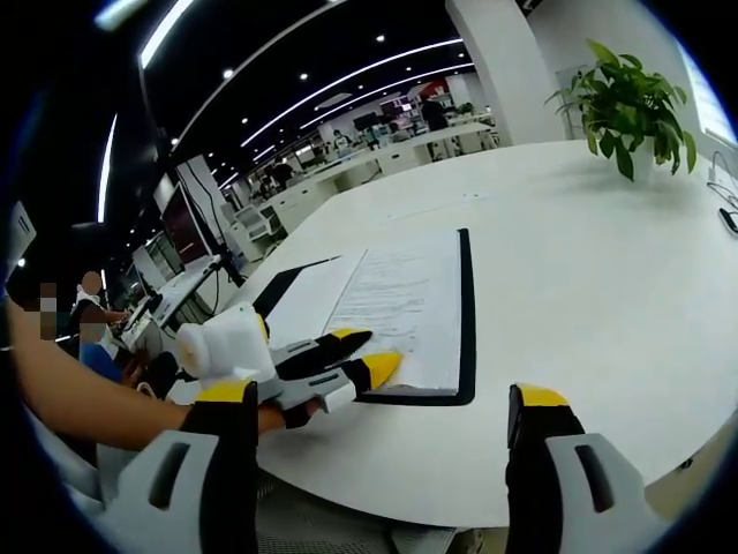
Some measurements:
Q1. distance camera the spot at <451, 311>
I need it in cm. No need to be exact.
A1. 27 centimeters

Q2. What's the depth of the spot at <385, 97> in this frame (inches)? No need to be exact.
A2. 208 inches

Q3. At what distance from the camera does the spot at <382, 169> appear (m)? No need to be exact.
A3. 2.31 meters

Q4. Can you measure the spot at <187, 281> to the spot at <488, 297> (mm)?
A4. 750 millimeters

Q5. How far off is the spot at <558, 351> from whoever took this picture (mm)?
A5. 177 millimeters

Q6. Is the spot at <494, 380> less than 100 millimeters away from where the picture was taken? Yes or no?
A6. no

